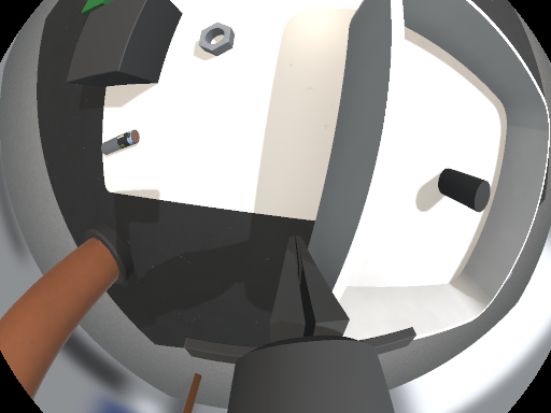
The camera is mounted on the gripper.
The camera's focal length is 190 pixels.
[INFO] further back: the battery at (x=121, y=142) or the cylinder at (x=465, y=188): the battery
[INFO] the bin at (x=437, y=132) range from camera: 13.2 cm
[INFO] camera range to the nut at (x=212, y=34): 11.1 cm
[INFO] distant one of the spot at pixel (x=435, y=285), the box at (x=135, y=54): the spot at pixel (x=435, y=285)
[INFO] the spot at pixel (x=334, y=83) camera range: 12.9 cm
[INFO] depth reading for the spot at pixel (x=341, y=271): 9.2 cm
